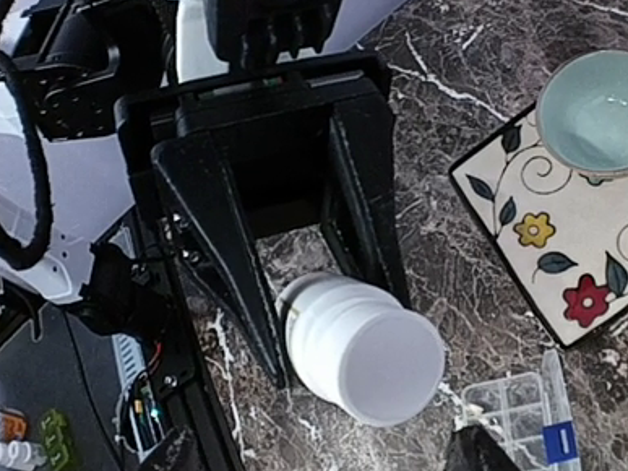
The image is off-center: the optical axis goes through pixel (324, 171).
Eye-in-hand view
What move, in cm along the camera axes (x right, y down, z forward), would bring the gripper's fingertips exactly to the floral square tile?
(21.2, 0.6, 32.6)
